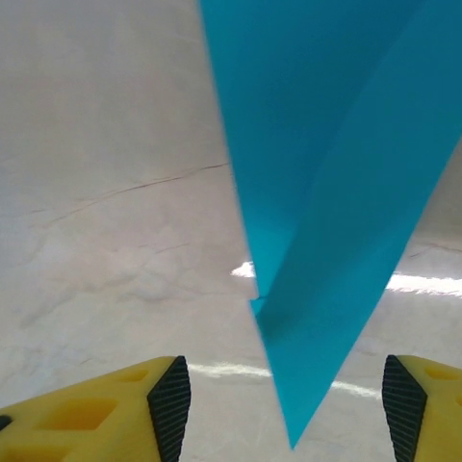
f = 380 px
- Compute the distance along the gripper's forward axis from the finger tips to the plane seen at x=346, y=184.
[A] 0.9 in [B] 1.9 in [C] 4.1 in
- [B]
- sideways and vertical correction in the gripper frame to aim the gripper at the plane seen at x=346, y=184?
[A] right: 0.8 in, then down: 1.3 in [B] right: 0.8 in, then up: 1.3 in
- [B]
